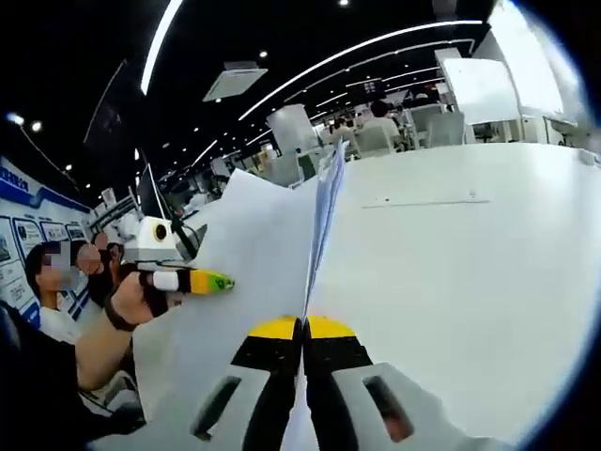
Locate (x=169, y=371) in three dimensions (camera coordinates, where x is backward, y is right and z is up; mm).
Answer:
(-186, -195, -212)

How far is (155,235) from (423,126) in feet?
7.667

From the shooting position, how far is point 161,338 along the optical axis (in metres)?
0.262

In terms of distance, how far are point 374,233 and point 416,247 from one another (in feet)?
0.298

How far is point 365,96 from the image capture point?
7.485ft

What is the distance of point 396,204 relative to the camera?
38.5 cm

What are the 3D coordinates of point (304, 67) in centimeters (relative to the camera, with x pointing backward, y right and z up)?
(-324.5, 8.1, 350.2)

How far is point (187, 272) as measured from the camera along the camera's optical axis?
195 mm

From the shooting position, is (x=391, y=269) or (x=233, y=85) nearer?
(x=391, y=269)

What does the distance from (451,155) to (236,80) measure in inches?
131.33

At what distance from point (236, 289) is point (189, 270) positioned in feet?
0.194

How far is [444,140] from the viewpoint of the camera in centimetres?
80.5

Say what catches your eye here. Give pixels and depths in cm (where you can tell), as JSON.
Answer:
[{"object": "thin pale strip", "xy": [427, 200], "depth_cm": 34.3}, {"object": "broad sheet", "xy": [239, 282]}, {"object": "large white table", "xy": [460, 272], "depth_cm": 17.1}]

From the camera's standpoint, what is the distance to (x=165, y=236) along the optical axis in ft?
0.785

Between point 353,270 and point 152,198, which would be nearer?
point 353,270

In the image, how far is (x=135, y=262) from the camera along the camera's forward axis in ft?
0.615

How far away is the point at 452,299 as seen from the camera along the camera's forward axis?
151 mm
